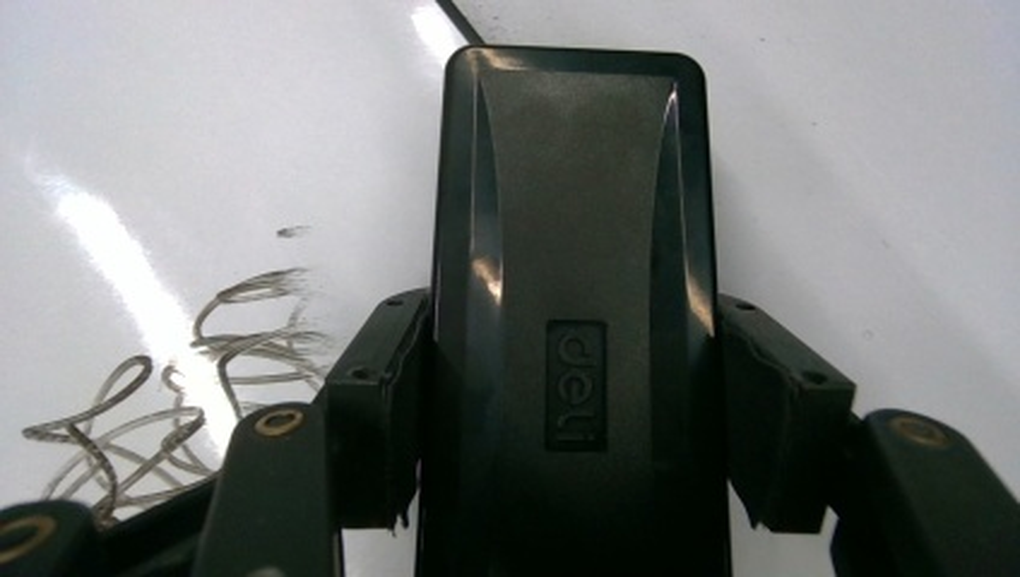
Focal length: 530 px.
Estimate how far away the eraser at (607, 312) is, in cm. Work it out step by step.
Physical span ≈ 4.1 cm
Endpoints: (434, 312), (713, 312)
Span in pixels = 713 − 434 = 279 px
Depth = focal length × physical span ÷ span in pixels = 530 × 4.1 ÷ 279 = 7.8 cm
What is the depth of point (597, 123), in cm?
8.3
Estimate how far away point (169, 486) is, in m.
0.11
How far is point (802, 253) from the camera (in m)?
0.13
